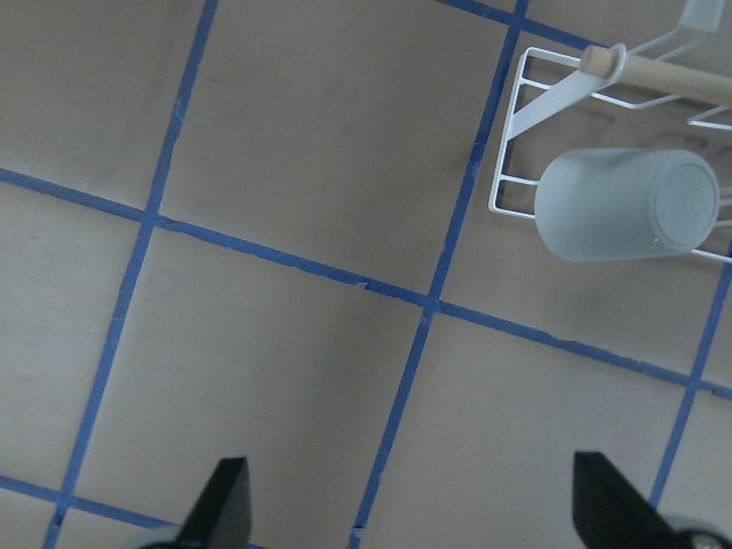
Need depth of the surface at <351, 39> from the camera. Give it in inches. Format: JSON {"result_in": 16.8}
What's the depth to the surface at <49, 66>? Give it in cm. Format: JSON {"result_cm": 41.7}
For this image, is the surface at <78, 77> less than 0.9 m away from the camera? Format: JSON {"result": true}
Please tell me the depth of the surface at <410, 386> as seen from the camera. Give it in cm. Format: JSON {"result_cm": 44.4}
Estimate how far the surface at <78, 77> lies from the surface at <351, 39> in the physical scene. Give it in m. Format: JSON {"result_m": 0.218}
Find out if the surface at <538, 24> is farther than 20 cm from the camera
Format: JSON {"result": true}
